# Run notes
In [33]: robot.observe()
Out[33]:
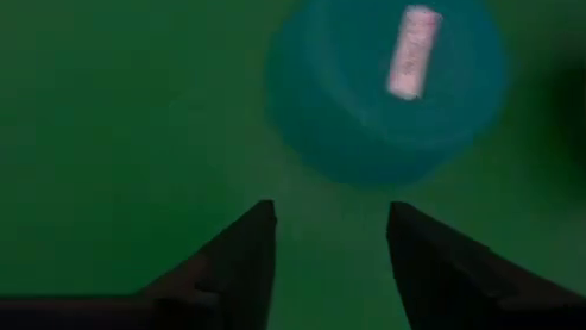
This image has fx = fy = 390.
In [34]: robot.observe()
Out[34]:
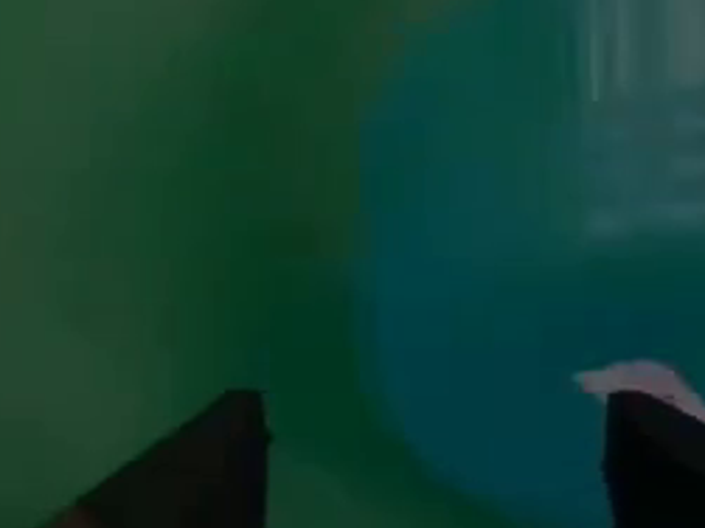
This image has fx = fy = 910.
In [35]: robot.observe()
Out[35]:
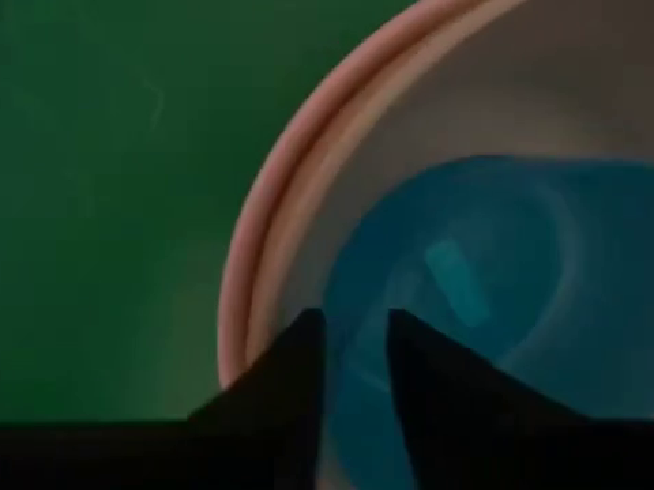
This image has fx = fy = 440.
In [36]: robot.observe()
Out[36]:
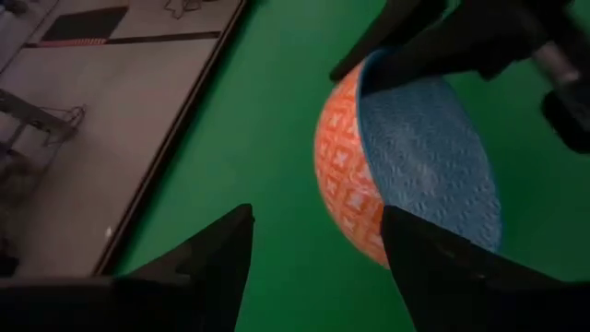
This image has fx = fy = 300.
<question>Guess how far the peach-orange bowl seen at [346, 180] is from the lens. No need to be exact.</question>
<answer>Approx. 126 mm.</answer>
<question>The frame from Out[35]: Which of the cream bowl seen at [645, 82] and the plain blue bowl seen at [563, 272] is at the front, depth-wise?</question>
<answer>The cream bowl.</answer>
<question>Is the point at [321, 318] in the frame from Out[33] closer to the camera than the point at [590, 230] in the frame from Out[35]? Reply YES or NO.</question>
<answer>NO.</answer>
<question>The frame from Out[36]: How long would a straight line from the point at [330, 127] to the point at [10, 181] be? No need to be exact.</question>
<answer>Approx. 3051 mm.</answer>
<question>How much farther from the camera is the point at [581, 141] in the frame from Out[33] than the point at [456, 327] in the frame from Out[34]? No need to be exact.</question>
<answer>120 mm.</answer>
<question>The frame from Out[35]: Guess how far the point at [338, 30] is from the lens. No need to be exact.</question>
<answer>Approx. 185 mm.</answer>
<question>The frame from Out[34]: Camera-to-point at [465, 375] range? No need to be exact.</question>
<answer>Approx. 129 mm.</answer>
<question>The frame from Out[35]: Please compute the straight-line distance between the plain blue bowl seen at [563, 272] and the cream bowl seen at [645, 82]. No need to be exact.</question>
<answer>Approx. 61 mm.</answer>
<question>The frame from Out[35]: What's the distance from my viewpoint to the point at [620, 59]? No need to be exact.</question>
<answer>Approx. 123 mm.</answer>
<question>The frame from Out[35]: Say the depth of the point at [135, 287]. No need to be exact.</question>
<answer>Approx. 191 mm.</answer>
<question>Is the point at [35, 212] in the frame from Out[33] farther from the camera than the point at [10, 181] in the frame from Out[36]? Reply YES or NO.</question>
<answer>NO.</answer>
